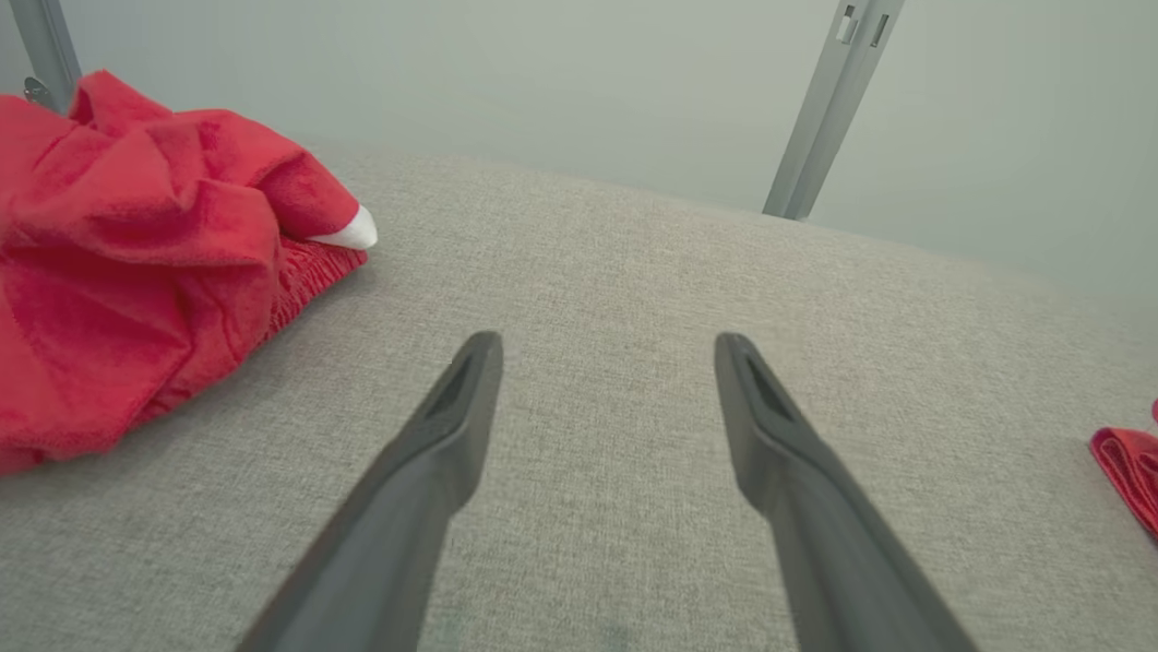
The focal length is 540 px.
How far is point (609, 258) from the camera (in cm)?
31.2
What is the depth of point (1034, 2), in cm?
57.3
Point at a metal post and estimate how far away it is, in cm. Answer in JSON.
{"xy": [831, 86], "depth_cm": 64.4}
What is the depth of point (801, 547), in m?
0.068
